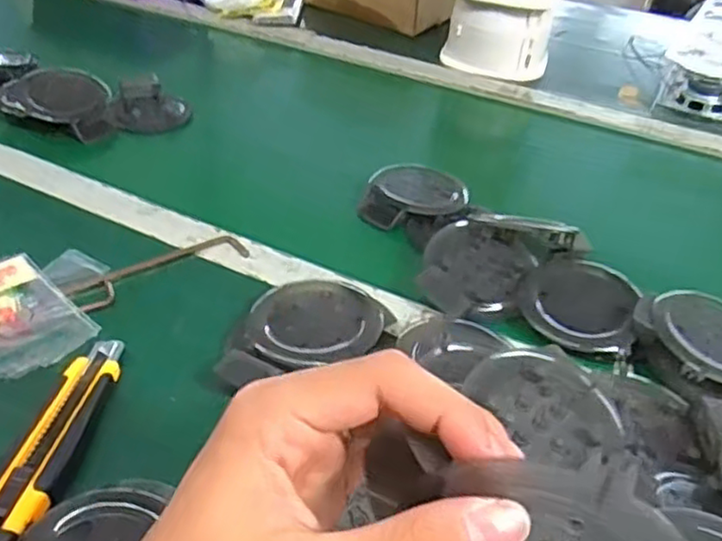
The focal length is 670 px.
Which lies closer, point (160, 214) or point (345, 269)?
point (160, 214)

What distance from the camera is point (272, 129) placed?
1.074 m

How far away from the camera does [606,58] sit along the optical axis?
3.068 ft

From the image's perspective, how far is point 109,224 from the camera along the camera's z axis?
580mm

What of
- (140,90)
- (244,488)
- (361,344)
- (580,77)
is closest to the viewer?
(244,488)

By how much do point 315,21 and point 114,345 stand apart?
73.9 cm

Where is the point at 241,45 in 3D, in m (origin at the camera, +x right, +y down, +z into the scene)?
(-0.178, -0.334, 0.997)

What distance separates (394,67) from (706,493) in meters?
0.642

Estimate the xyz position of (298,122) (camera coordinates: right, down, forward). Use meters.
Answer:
(-0.099, -0.236, 1.072)

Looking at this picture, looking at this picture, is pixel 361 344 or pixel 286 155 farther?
pixel 286 155

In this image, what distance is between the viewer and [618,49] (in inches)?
37.63

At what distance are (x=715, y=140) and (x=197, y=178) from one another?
0.747 metres

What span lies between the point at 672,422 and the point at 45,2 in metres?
1.100

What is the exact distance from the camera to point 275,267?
52.7 centimetres

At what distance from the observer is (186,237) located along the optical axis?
54.9 centimetres

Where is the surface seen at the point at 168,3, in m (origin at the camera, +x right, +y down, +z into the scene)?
(-0.285, -0.396, 0.997)

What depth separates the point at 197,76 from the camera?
102.4 cm

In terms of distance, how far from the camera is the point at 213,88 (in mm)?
1032

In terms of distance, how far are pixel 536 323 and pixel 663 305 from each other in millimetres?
90

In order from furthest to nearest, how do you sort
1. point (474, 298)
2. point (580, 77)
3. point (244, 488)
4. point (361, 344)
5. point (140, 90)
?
point (580, 77)
point (140, 90)
point (474, 298)
point (361, 344)
point (244, 488)

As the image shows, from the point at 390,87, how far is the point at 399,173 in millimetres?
440

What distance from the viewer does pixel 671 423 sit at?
42.0 cm

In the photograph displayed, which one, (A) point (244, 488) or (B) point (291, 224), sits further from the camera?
(B) point (291, 224)
